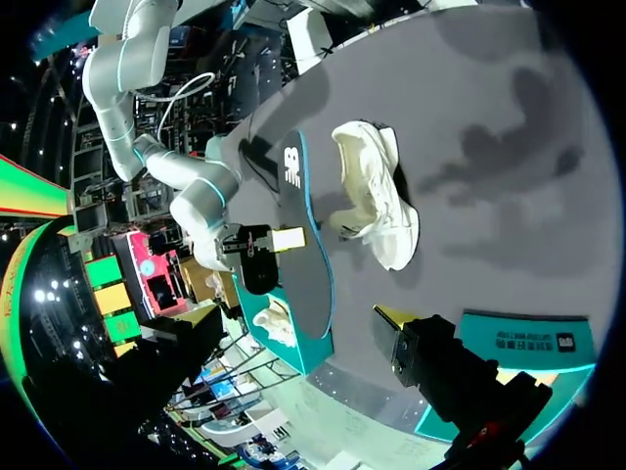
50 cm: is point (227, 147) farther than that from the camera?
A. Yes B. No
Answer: A.
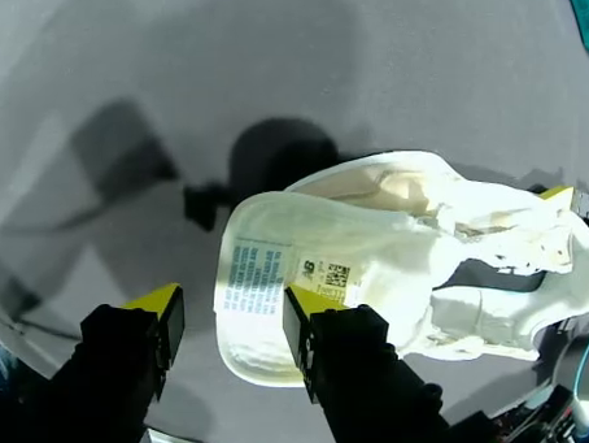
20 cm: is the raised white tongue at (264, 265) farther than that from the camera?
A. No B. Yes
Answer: A.
